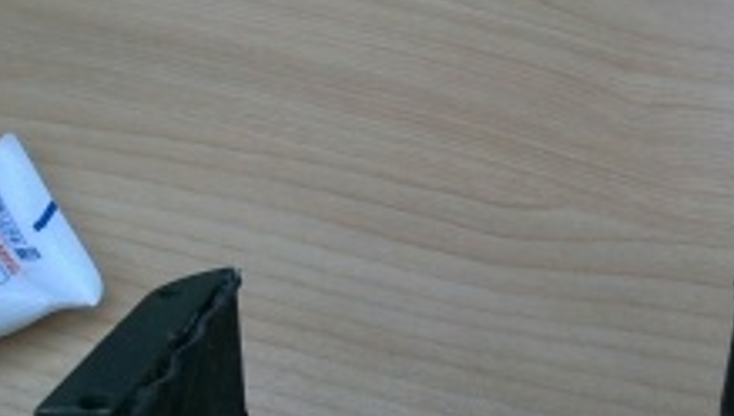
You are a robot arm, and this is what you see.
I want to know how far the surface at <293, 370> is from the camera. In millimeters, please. 150 millimeters
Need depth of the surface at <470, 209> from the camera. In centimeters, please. 17.9 centimeters
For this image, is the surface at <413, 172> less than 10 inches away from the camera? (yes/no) Yes
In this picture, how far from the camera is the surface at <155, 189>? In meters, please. 0.187 meters
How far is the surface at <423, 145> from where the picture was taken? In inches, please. 7.7 inches
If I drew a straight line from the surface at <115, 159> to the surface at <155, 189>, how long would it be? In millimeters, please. 17 millimeters
